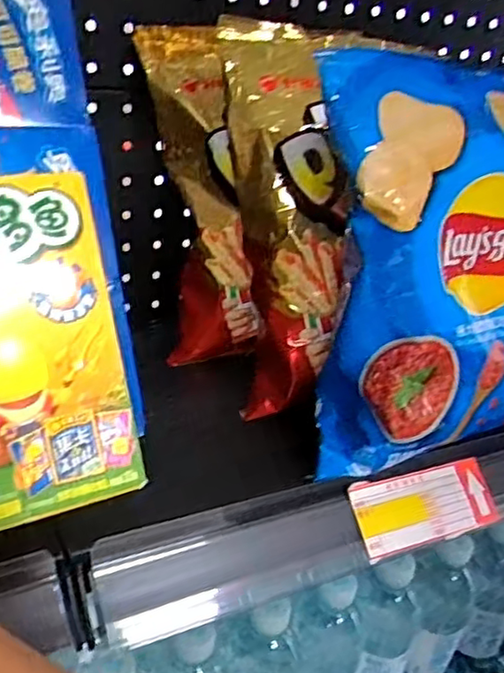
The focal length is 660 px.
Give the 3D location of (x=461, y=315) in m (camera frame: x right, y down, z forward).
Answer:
(0.104, -0.010, 0.333)

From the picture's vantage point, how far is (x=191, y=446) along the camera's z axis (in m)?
0.445

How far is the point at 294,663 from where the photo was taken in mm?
531

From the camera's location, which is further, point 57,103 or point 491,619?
point 491,619

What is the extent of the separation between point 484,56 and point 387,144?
0.992ft

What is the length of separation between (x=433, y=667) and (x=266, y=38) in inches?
22.04

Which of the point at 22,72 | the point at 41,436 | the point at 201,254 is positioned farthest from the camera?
the point at 201,254

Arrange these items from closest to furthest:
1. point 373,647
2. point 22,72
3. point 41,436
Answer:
point 41,436
point 22,72
point 373,647

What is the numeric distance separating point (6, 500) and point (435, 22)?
1.550 feet

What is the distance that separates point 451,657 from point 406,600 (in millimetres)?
117

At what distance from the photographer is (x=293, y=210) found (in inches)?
15.30

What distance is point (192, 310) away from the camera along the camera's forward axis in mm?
462

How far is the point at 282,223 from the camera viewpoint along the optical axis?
1.267 feet

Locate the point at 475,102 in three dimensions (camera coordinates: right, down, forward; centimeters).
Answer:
(10.9, -11.4, 32.9)

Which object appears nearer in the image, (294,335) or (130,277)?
(294,335)

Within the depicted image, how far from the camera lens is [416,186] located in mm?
311

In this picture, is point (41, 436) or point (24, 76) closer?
point (41, 436)

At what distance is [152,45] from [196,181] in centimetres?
9.0

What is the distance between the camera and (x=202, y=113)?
43.1cm

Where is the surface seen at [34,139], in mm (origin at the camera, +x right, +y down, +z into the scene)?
(-112, -101, 339)

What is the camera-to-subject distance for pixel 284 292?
0.393m

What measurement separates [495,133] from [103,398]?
0.737 ft

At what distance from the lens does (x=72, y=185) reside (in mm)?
305
